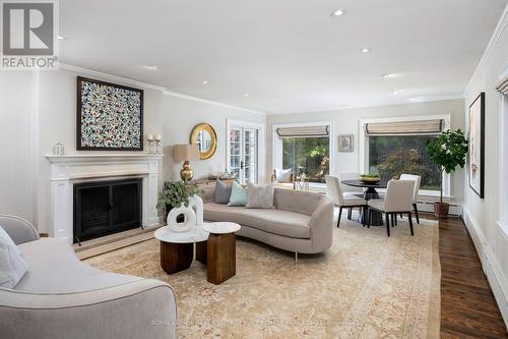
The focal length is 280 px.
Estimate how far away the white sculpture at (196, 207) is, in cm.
345.3
